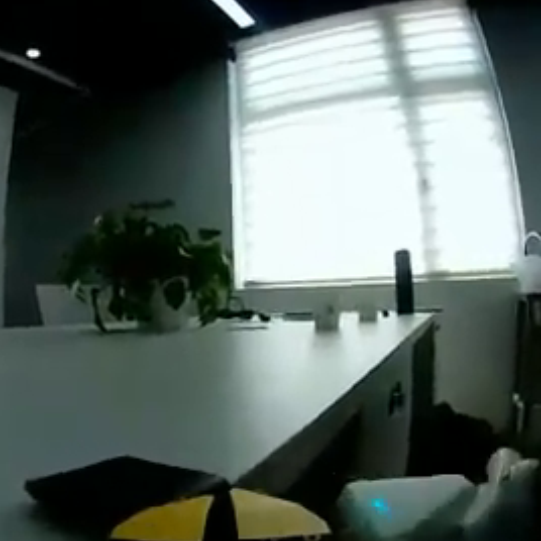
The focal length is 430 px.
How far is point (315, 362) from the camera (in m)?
0.44
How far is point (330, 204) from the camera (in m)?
2.41
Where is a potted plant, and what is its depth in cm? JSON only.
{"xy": [140, 269], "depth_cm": 98.7}
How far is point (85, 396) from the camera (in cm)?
30.9
